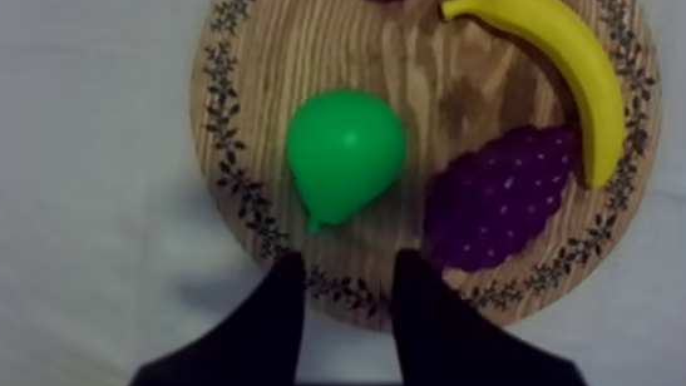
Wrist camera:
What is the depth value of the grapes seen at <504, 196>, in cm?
27 centimetres

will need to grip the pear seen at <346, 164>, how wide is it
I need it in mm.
69 millimetres

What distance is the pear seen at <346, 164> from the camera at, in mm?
266 millimetres

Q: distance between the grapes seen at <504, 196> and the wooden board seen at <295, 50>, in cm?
16 centimetres

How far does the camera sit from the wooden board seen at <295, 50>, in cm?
32 centimetres

